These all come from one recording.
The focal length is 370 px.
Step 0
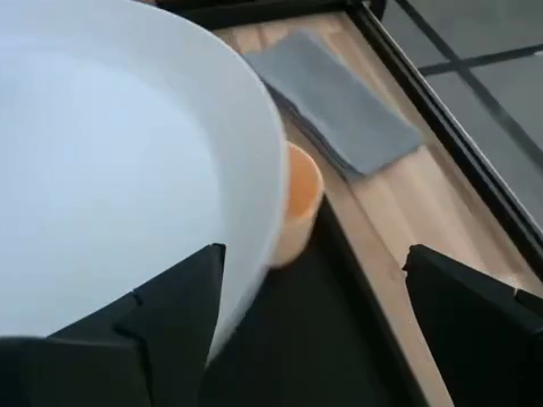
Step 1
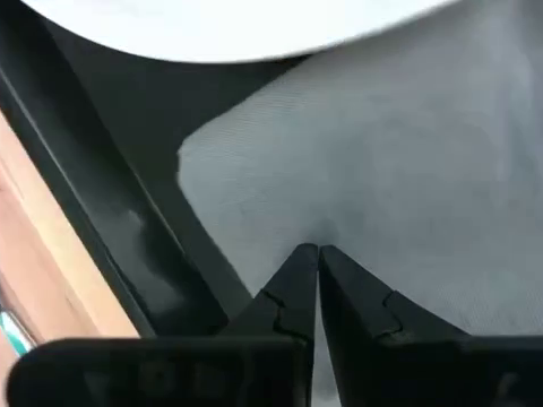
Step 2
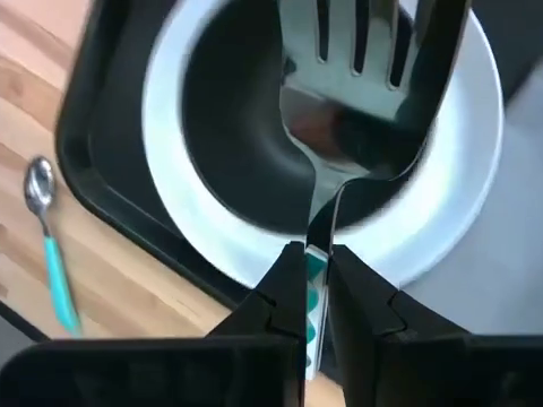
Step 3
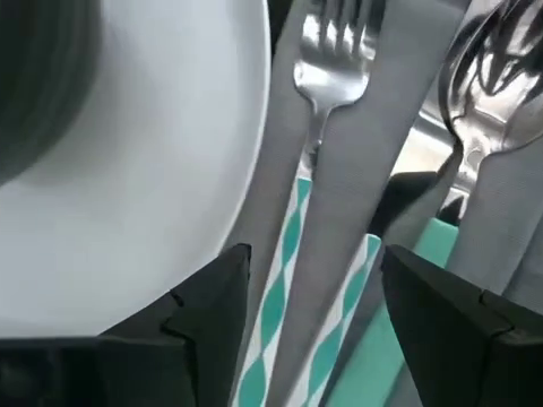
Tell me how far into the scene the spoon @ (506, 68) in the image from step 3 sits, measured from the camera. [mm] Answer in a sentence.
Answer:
The camera is 119 millimeters from the spoon @ (506, 68) in the image from step 3.
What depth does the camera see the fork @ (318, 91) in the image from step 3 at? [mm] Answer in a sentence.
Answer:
I'd say 142 millimeters.
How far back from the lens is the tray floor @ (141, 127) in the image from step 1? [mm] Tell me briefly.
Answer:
138 millimeters from the camera.
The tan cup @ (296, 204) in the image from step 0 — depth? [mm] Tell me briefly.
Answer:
Estimated at 300 millimeters.
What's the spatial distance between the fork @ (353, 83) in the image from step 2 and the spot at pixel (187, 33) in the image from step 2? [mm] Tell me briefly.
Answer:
Approximately 226 millimeters.
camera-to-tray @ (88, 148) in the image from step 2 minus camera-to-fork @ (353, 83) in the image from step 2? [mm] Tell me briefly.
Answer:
Just about 267 millimeters.
